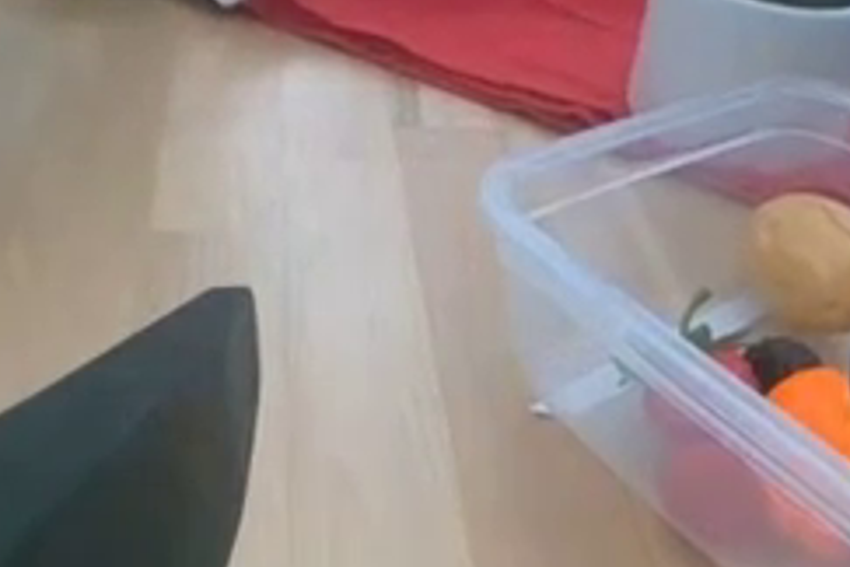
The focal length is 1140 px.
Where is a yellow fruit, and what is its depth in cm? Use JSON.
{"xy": [816, 257], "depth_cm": 36.7}
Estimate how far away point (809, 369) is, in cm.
32.4
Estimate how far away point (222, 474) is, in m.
0.097
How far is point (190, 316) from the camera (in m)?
0.101
